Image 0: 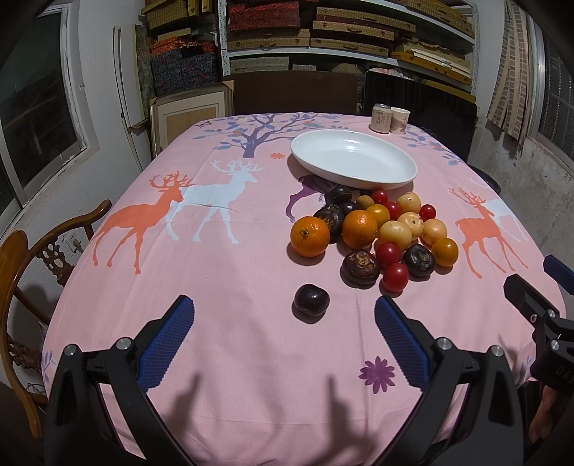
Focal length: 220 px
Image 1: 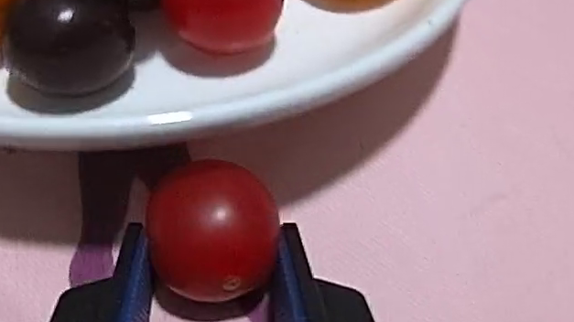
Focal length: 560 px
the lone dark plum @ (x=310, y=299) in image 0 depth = 18.9 centimeters.
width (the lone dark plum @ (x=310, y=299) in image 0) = 3.2 centimeters.
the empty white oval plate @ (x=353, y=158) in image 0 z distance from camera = 43.2 centimeters.
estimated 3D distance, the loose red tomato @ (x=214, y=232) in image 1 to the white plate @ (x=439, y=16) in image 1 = 7.3 centimeters.
